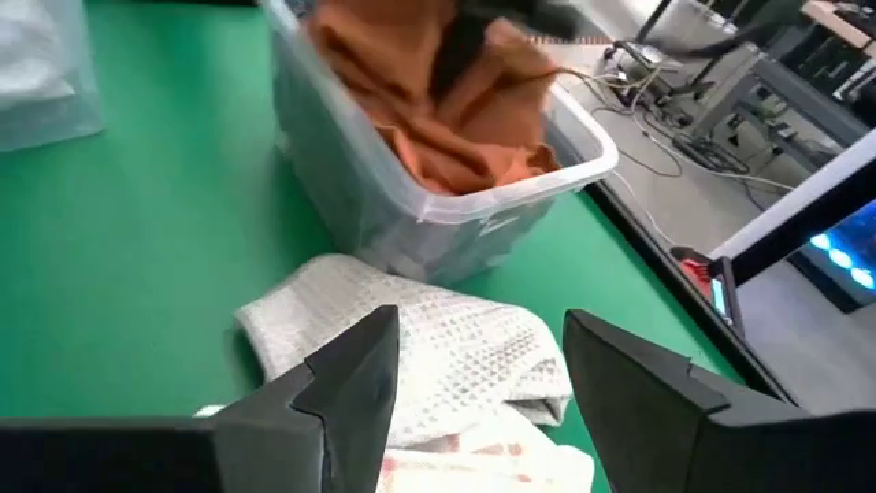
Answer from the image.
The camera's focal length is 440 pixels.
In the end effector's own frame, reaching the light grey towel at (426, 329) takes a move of 2.2 centimetres to the left, 8.7 centimetres down and 14.2 centimetres forward.
